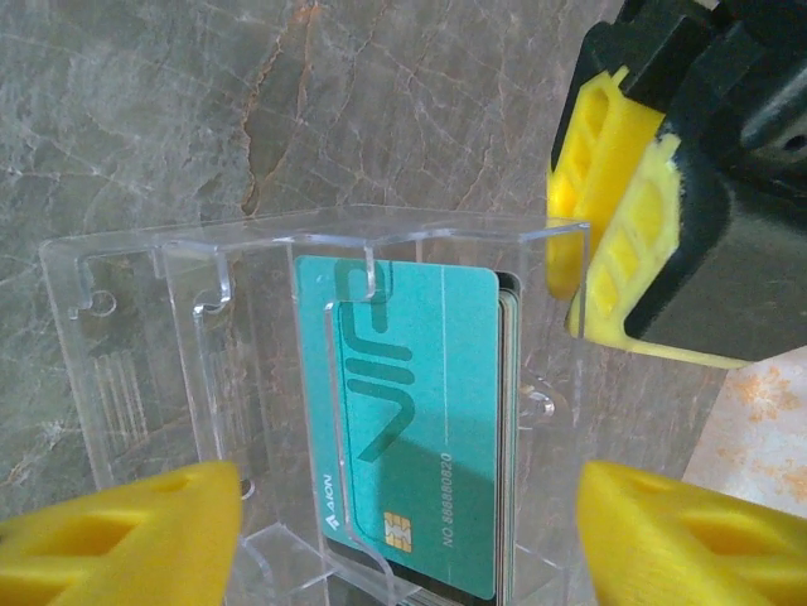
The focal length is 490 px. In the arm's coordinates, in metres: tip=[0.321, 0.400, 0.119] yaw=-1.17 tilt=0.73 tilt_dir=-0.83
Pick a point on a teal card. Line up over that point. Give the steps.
Teal card: pixel (404, 418)
Spot straight below the gripper: (222, 352)
Offset right in the image ≈ 0.012 m
Offset up in the image ≈ 0.003 m
Image right, in the arm's axes = (cos(yaw), sin(yaw)) = (cos(-1.17), sin(-1.17)) = (0.390, -0.921)
Image up, in the arm's axes = (-sin(yaw), cos(yaw)) = (0.921, 0.390)
Move = offset right × image right + offset up × image up = 0.012 × (0.390, -0.921) + 0.003 × (0.921, 0.390) = (0.007, -0.010) m
New position = tip + move = (0.321, 0.400) + (0.007, -0.010) = (0.328, 0.390) m
Length of the move = √(0.007² + (-0.010)²) = 0.012 m
Already lined up (within 0.02 m)? 0.012 < 0.02, so yes
